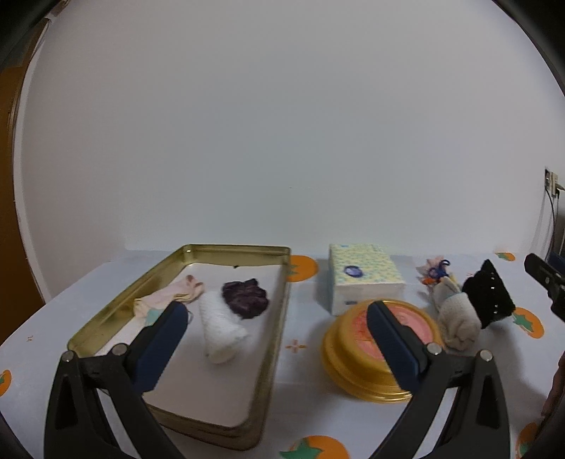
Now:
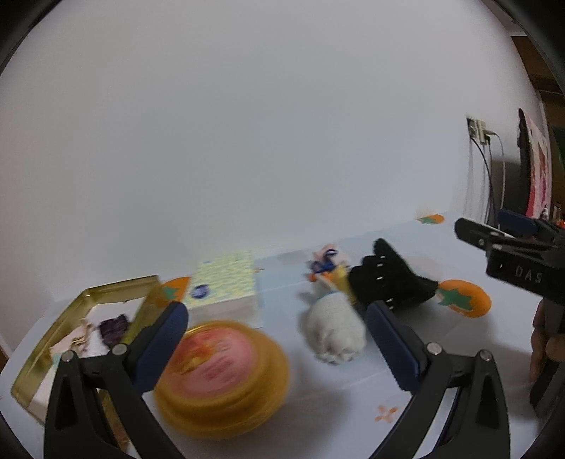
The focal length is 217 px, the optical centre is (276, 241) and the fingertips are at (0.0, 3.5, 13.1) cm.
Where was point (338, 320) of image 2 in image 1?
[467, 314]
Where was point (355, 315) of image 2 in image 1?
[475, 313]
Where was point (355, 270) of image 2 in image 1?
[470, 280]
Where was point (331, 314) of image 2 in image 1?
[462, 308]
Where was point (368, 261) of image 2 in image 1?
[482, 274]
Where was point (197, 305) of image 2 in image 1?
[356, 283]
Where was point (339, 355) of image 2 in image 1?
[462, 342]
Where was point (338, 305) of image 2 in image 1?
[467, 303]
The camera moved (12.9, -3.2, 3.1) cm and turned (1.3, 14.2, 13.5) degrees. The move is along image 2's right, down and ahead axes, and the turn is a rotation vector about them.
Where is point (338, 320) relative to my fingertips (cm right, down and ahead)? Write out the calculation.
Same point in image 1: (467, 314)
Lens distortion: too large to triangulate
Depth ≈ 17.9 cm
Right of the camera ≈ 5.5 cm
Down from the camera ≈ 7.1 cm
Offset = (right, down, depth) - fingertips = (5.5, 7.1, 17.9) - (0.0, 3.5, 13.1) = (5.5, 3.6, 4.8) cm
Would closing now pinch that exact spot? no
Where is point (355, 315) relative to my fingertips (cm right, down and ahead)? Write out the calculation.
Same point in image 1: (475, 313)
Lens distortion: too large to triangulate
Depth ≈ 18.3 cm
Right of the camera ≈ 7.3 cm
Down from the camera ≈ 6.9 cm
Offset = (right, down, depth) - fingertips = (7.3, 6.9, 18.3) - (0.0, 3.5, 13.1) = (7.3, 3.4, 5.2) cm
Would closing now pinch that exact spot? no
